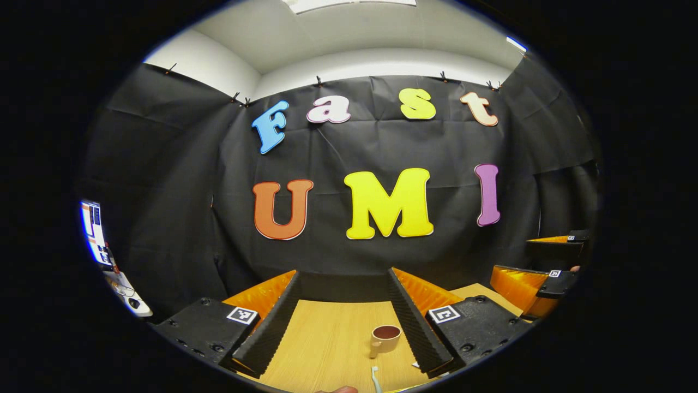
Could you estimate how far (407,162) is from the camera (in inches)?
25.73

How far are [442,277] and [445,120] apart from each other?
32.25 inches

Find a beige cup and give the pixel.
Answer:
(385, 338)

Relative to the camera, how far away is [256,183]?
737 millimetres

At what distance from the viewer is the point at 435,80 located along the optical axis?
69.9cm

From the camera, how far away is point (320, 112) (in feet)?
2.43

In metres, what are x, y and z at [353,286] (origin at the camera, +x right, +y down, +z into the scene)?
(0.025, 0.380, 0.604)

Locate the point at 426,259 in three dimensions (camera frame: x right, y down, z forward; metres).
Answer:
(0.312, 0.262, 0.600)

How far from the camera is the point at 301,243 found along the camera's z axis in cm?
65.5

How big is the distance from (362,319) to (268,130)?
1031mm

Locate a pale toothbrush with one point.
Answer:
(374,378)

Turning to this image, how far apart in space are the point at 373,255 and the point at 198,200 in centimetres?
85.5

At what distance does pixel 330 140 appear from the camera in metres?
0.71

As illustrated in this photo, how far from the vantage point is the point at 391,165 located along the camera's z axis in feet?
2.16

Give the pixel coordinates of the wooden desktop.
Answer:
(327, 349)

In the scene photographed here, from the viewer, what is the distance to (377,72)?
0.83 m

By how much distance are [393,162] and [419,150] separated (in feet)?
0.44
